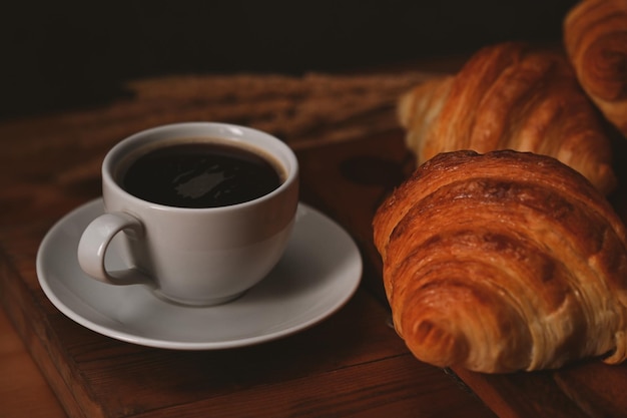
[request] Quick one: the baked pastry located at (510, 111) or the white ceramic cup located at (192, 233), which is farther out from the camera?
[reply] The baked pastry.
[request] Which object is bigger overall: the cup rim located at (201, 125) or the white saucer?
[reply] The white saucer.
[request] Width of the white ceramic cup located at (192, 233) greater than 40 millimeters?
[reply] Yes.
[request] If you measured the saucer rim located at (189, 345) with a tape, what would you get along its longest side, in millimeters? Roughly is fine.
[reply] Approx. 139 millimeters.
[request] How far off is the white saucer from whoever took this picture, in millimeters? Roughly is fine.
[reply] Approx. 628 millimeters.
